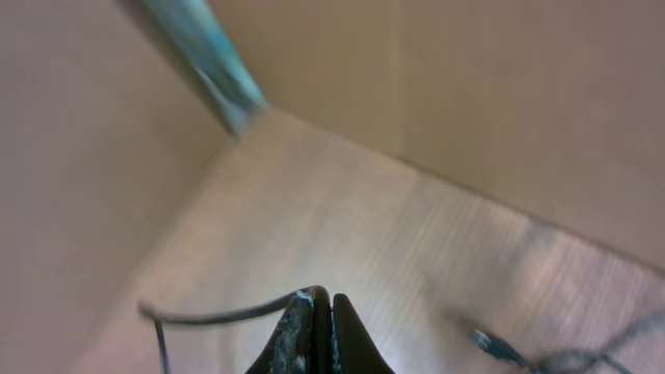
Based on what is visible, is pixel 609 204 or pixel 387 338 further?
pixel 387 338

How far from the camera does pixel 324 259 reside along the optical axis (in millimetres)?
381

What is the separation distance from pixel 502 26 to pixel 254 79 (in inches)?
12.30

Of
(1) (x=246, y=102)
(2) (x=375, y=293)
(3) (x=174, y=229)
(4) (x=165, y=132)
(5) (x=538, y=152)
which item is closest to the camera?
(5) (x=538, y=152)

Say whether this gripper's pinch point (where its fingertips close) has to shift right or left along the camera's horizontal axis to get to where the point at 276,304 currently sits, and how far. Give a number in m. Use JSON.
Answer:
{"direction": "left", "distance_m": 0.058}

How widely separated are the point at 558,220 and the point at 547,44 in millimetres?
220

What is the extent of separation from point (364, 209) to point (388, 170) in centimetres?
5.6

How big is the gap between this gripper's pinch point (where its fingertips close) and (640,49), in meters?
0.19

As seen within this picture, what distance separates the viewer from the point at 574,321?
31.2 centimetres

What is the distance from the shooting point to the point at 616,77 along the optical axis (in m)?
0.18

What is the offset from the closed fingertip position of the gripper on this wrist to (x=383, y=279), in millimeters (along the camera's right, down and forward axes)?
(58, 66, 265)

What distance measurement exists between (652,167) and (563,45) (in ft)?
0.37

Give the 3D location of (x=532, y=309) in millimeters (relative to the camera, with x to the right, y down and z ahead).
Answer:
(196, 120, 323)

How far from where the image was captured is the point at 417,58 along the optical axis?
24.2cm

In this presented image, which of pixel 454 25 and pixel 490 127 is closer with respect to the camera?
pixel 454 25

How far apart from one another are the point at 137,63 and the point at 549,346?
0.47 m

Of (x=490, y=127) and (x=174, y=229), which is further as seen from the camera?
(x=174, y=229)

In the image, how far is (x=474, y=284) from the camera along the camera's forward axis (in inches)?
13.43

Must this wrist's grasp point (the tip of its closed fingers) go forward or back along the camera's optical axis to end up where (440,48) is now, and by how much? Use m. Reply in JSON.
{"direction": "forward", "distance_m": 0.127}

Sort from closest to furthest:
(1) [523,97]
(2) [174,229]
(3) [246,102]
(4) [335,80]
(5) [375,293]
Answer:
(1) [523,97] → (4) [335,80] → (5) [375,293] → (2) [174,229] → (3) [246,102]

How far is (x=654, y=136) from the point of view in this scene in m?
0.20

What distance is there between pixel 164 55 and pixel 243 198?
0.18m

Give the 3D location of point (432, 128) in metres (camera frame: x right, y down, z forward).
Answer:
(0.095, -0.052, 0.309)

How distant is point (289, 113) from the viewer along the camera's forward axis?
46.1 cm

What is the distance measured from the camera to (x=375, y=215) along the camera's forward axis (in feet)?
1.28

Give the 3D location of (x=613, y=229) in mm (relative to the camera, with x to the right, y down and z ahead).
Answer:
(252, 39, 297)

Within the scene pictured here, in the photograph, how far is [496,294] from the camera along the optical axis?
33.3 cm
